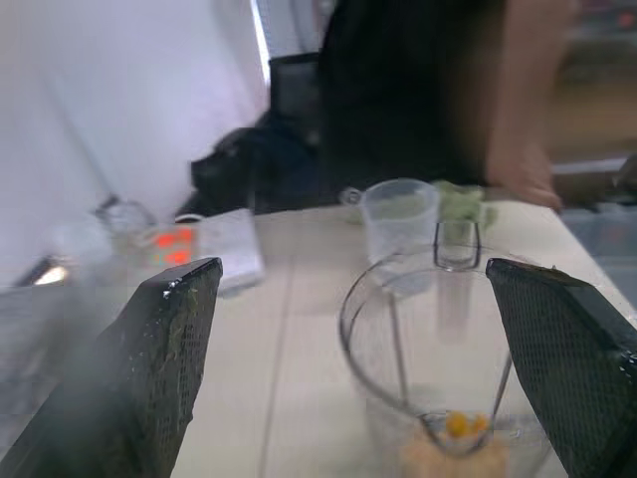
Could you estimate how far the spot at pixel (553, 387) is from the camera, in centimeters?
I'd estimate 7.3 centimeters.
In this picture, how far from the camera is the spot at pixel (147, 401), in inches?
I'd estimate 2.3 inches.
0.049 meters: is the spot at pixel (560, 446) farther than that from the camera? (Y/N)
Y
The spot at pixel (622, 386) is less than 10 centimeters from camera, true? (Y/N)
Y
